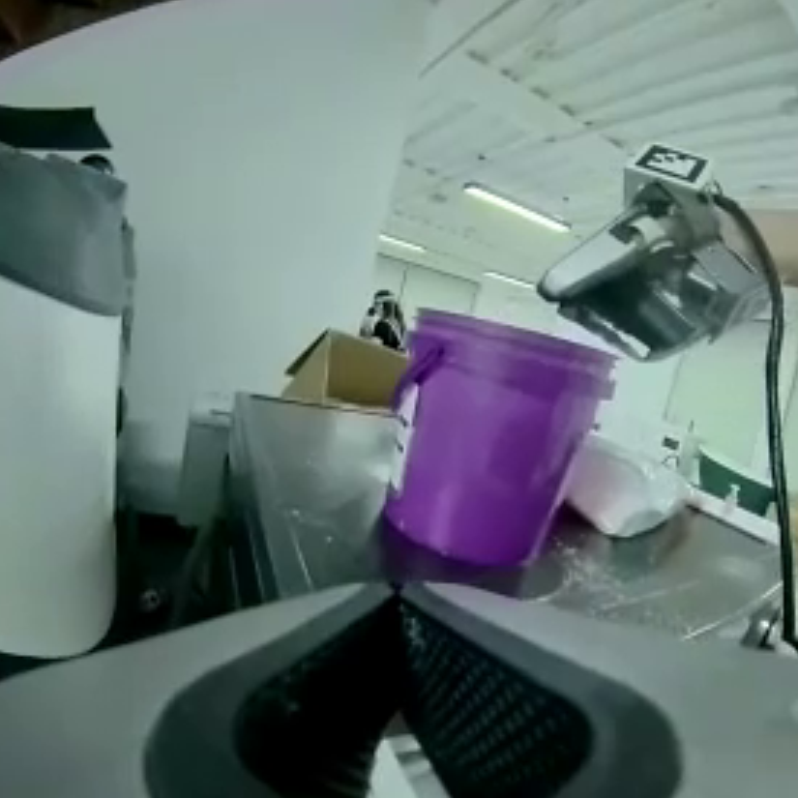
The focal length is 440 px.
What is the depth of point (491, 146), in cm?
319.2
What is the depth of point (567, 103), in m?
2.346
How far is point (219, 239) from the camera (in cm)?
139.8
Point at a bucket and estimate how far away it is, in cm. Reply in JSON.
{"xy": [494, 407], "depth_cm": 28.0}
